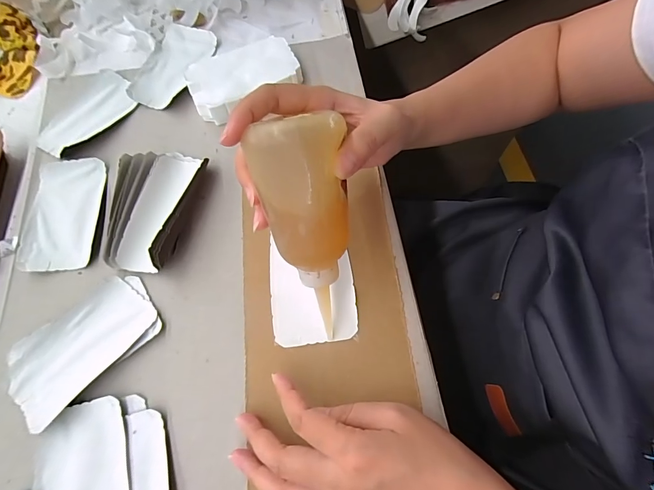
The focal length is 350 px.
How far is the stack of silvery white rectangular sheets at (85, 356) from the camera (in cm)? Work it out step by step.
Opposite edges: (12, 399), (144, 287)
Physical size ≈ 14.3 cm
Apparent size = √((144 - 12)² + (399 - 287)²) = 173 px
Distance = focal length · physical size / apparent size = 350 · 14.3 / 173 = 28.9 cm
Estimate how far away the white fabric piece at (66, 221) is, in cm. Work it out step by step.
Opposite edges: (72, 159), (50, 271)
Physical size ≈ 11.2 cm
Apparent size = √((72 - 50)² + (271 - 159)²) = 114 px
Distance = focal length · physical size / apparent size = 350 · 11.2 / 114 = 34.4 cm
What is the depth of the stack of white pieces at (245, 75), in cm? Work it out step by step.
Opposite edges: (193, 100), (296, 57)
Physical size ≈ 12.3 cm
Apparent size = √((296 - 193)² + (100 - 57)²) = 112 px
Distance = focal length · physical size / apparent size = 350 · 12.3 / 112 = 38.4 cm
